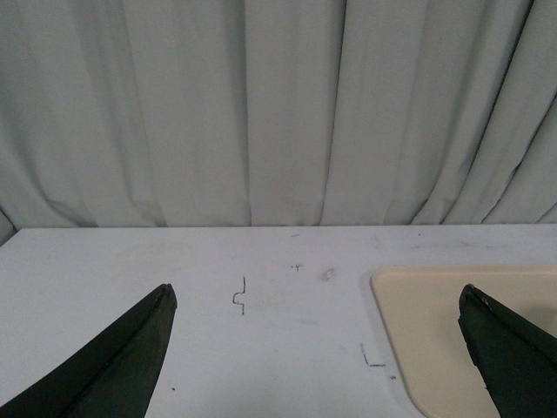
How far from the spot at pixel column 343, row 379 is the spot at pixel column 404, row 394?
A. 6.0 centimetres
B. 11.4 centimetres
A.
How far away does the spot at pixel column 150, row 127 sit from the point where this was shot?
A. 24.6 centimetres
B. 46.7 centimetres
B.
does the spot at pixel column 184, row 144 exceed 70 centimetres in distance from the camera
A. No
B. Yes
A.
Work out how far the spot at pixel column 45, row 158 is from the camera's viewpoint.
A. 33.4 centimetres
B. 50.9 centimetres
B.
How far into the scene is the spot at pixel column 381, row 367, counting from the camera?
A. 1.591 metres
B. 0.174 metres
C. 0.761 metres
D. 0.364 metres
D.
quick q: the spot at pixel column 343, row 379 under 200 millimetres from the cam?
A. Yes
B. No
B.
